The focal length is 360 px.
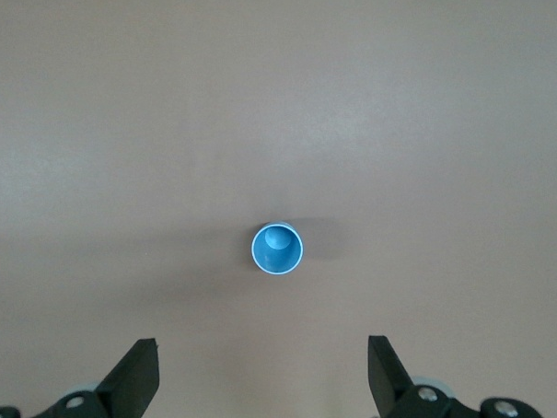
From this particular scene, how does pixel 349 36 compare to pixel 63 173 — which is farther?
pixel 63 173

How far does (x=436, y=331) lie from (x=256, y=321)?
1.119 feet

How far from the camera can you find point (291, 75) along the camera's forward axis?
609 millimetres

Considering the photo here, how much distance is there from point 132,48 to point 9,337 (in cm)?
59.6

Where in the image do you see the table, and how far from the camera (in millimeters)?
(261, 345), 676 millimeters

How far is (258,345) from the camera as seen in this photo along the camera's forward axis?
2.218 ft

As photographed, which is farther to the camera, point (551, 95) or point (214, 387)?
point (214, 387)

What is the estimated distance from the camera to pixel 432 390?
10.1cm

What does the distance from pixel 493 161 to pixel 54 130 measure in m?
0.777

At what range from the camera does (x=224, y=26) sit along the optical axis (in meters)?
0.603

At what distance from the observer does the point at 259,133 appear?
24.60 inches

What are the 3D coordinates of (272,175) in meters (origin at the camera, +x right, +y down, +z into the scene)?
(-0.011, -0.059, 0.634)

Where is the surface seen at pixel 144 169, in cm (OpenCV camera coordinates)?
(-24.0, -7.0, 64.1)

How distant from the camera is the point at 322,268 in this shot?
0.653 metres

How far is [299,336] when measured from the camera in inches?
26.41

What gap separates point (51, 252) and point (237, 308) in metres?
0.364

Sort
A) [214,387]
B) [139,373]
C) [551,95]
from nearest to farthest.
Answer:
[139,373] < [551,95] < [214,387]

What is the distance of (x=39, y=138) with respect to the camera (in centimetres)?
64.1
